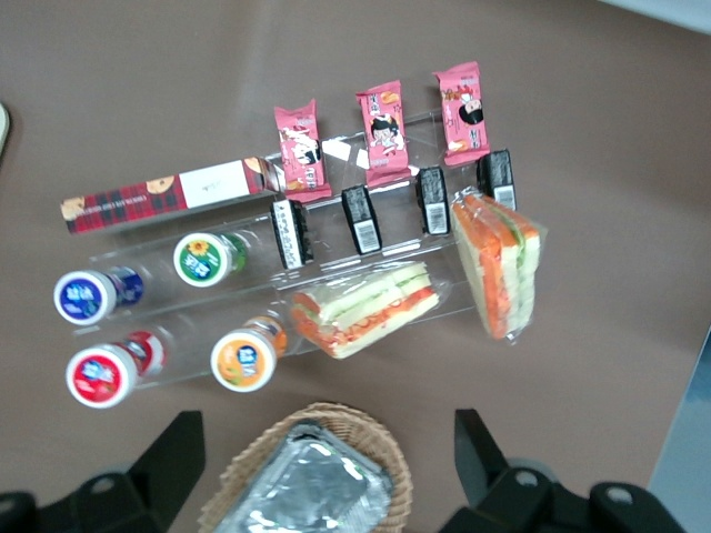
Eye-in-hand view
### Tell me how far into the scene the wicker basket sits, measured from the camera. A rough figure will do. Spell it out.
five hundred fifty-eight millimetres

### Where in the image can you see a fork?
fork not found

